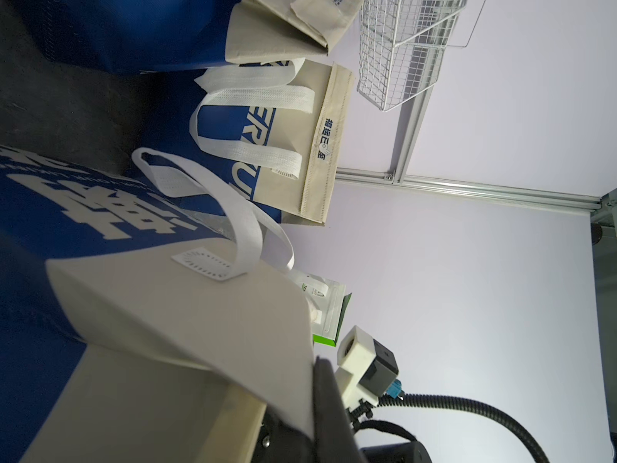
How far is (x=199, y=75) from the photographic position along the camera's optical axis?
0.903ft

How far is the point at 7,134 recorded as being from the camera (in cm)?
21.4

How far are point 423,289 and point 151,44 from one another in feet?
2.60

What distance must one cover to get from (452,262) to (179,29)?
82.1 cm

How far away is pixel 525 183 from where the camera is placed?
759 millimetres

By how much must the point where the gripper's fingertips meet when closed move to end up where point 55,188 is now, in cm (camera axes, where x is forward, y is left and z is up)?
(4.6, 13.9, 7.1)

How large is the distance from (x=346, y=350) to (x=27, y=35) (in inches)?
14.46

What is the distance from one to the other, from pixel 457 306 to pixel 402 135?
18.67 inches

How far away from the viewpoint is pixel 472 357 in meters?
0.70

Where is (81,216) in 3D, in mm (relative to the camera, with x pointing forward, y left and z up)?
(117, 104, 7)

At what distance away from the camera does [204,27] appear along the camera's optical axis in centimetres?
19.4

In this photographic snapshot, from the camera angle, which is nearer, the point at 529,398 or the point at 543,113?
the point at 543,113

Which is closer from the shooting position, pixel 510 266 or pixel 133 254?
pixel 133 254

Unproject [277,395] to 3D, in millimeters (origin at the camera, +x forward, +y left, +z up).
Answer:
(65, 8, -38)

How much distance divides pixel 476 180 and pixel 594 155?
24.2cm

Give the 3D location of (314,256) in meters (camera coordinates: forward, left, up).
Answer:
(0.847, -0.020, -0.076)

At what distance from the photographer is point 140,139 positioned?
12.72 inches

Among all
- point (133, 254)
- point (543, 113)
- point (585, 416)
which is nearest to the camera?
point (133, 254)

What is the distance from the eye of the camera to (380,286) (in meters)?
0.79

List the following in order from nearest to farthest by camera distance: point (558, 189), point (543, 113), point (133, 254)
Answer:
point (133, 254) → point (543, 113) → point (558, 189)

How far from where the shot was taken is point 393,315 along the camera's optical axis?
2.500 ft

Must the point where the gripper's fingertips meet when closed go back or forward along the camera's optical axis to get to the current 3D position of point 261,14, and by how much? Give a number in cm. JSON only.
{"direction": "forward", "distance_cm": 8.5}

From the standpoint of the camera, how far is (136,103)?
0.32 metres

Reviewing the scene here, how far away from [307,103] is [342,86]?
0.185 ft

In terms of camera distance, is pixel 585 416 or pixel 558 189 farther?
pixel 558 189

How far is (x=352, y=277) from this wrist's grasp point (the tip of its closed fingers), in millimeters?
733

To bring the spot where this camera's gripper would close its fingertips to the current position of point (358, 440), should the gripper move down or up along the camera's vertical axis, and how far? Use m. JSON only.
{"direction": "down", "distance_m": 0.287}
